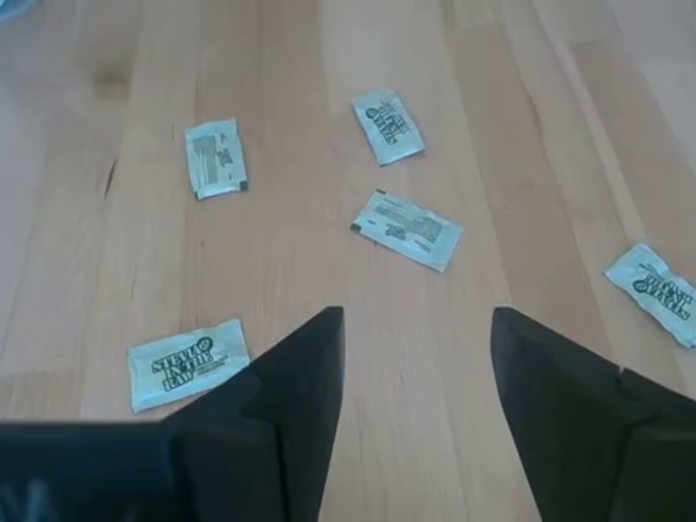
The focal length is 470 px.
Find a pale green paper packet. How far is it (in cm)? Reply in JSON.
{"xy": [183, 364], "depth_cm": 25.0}
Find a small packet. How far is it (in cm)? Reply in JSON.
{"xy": [666, 296], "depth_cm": 27.0}
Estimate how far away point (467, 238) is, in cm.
28.7
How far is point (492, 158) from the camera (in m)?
0.314
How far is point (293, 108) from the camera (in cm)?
33.3
